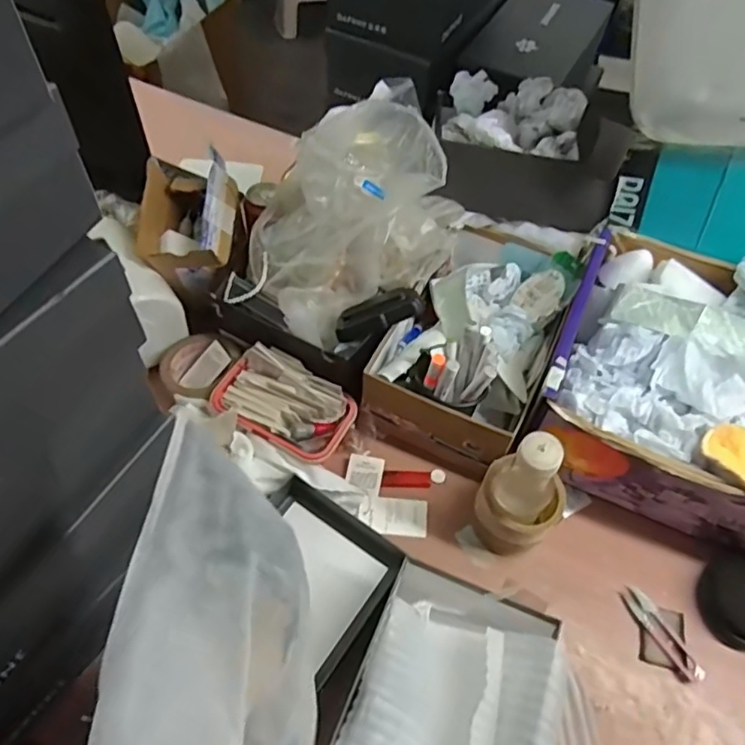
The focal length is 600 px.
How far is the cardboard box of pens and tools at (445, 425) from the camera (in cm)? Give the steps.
Edge pixels: (509, 236), (373, 430)
Physical span ≈ 30.1 cm
Span in pixels = √((509 - 373)² + (430 - 236)²) = 237 px
Depth = focal length · physical span / span in pixels = 600 · 30.1 / 237 = 76.2 cm
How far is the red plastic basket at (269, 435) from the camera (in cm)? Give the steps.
Edge pixels: (224, 373), (343, 438)
Physical span ≈ 16.4 cm
Span in pixels = √((343 - 224)² + (438 - 373)²) = 136 px
Depth = focal length · physical span / span in pixels = 600 · 16.4 / 136 = 72.4 cm
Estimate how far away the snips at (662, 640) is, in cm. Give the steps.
Edge pixels: (625, 586), (699, 681)
Physical span ≈ 12.7 cm
Span in pixels = √((699 - 625)² + (681 - 586)²) = 120 px
Depth = focal length · physical span / span in pixels = 600 · 12.7 / 120 = 63.5 cm
